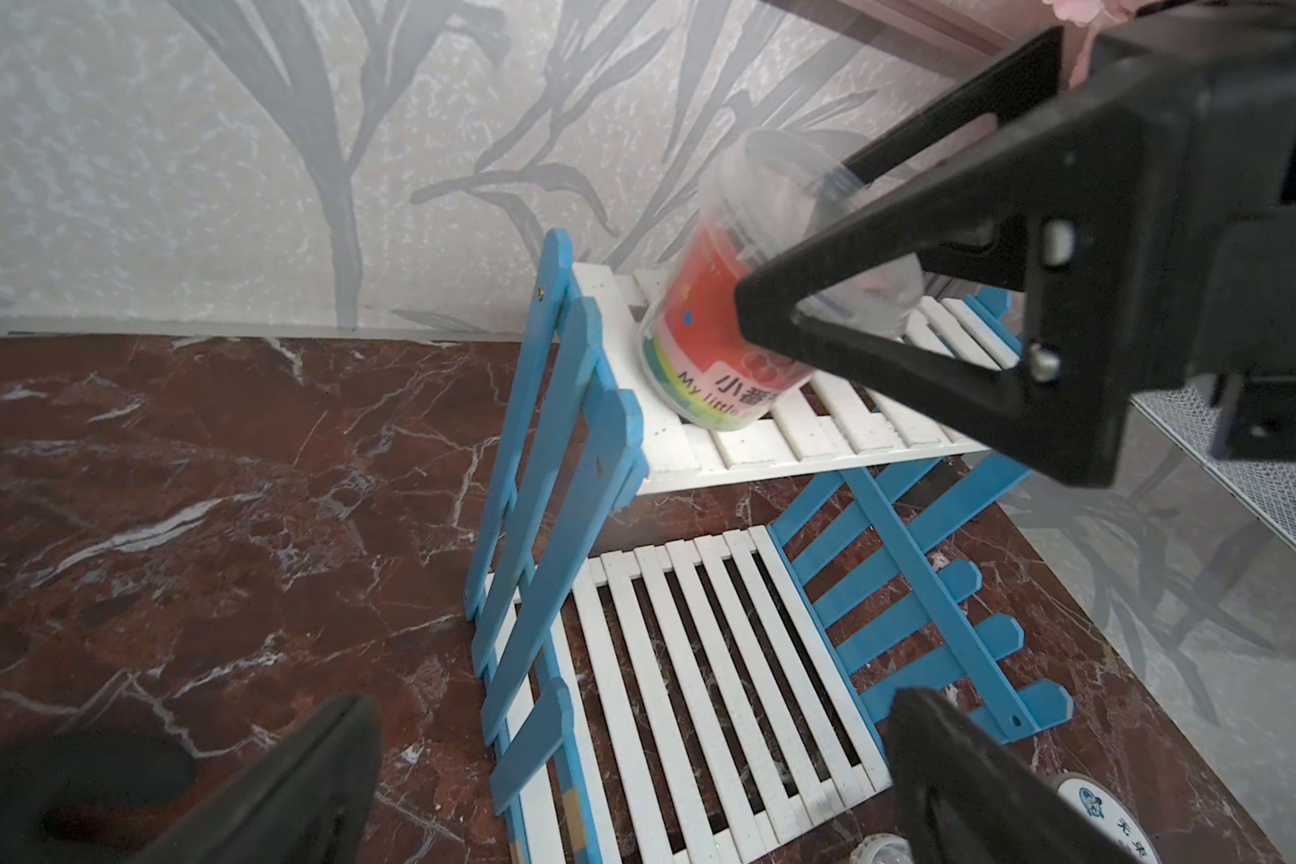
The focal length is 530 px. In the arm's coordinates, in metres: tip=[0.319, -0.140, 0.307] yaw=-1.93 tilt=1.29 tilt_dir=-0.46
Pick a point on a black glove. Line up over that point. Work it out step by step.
Black glove: at (5, 848)
Going straight down, the gripper lands: below the picture
Offset right in the picture ≈ -0.201 m
Offset up in the picture ≈ 0.012 m
Picture right, in the arm's axes = (cos(yaw), sin(yaw)) = (cos(-1.93), sin(-1.93)) = (-0.352, -0.936)
Picture up, in the arm's axes = (-sin(yaw), cos(yaw)) = (0.936, -0.352)
Move = offset right * picture right + offset up * picture up = -0.201 * (-0.352, -0.936) + 0.012 * (0.936, -0.352) = (0.082, 0.184) m
Goal = tip + move = (0.319, -0.140) + (0.082, 0.184) = (0.401, 0.044) m
Distance to move = sqrt(0.082^2 + 0.184^2) = 0.201 m
Lined up before the move (within 0.02 m)? 0.201 >= 0.02, so no
